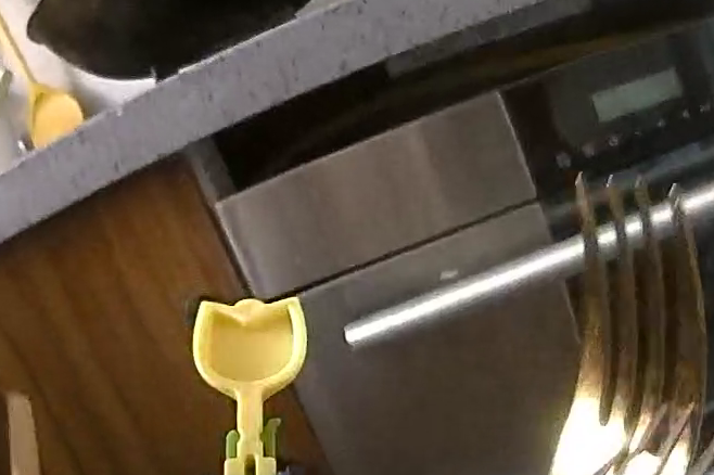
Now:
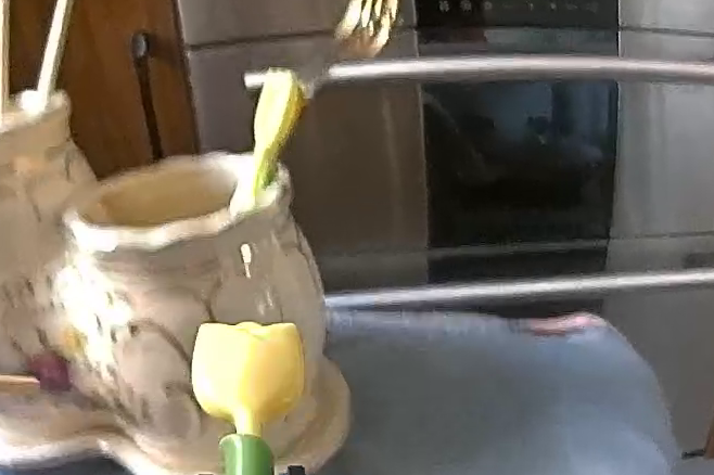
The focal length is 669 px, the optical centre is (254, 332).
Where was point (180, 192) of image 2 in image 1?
out of view
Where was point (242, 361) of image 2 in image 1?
moved
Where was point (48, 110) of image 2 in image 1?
out of view
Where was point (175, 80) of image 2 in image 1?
hidden
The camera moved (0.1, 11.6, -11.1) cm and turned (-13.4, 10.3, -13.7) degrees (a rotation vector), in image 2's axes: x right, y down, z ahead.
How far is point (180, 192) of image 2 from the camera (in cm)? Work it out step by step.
In image 1: out of view, so can't triangulate
Depth ~ 25.8 cm
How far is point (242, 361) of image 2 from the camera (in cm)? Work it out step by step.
In image 1: it moved, so can't triangulate
Depth ~ 14.2 cm
